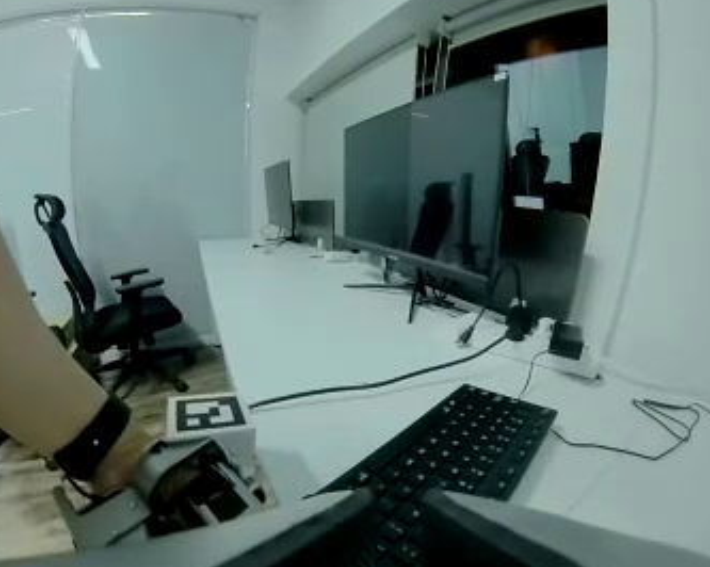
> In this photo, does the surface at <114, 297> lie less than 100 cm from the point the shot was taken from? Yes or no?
No
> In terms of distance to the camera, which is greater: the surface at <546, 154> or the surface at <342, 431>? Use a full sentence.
Between the surface at <546, 154> and the surface at <342, 431>, the object deeper in the scene is the surface at <546, 154>.
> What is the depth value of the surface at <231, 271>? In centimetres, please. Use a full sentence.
From the viewpoint of this photo, the surface at <231, 271> is 121 cm away.
